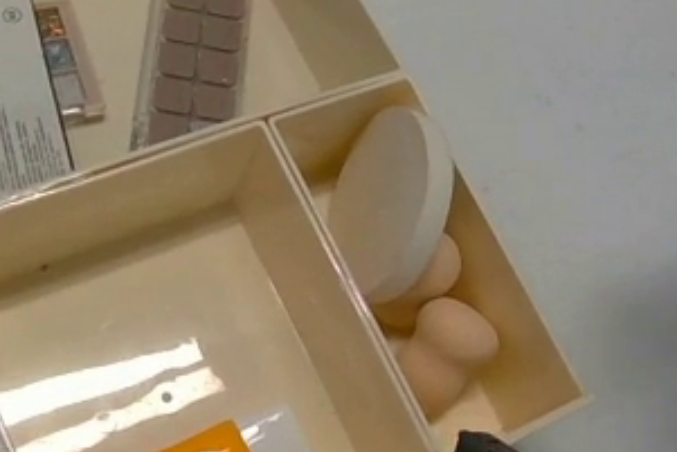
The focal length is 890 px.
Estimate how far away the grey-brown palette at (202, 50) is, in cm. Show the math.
Actual span ≈ 4.8 cm
Edges: (150, 43), (244, 57)
Span in pixels = √((244 - 150)² + (57 - 43)²) = 95 px
Distance from the camera = focal length · actual span / span in pixels = 890 · 4.8 / 95 = 45.0 cm
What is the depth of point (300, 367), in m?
0.418
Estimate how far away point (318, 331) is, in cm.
40.0
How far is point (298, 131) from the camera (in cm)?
39.6
